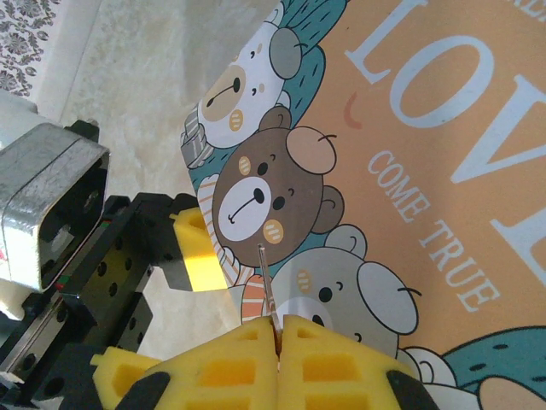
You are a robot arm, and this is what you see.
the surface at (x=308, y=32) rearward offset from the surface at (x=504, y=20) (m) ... 0.039
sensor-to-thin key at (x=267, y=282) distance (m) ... 0.107
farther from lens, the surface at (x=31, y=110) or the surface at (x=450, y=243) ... surface at (x=31, y=110)
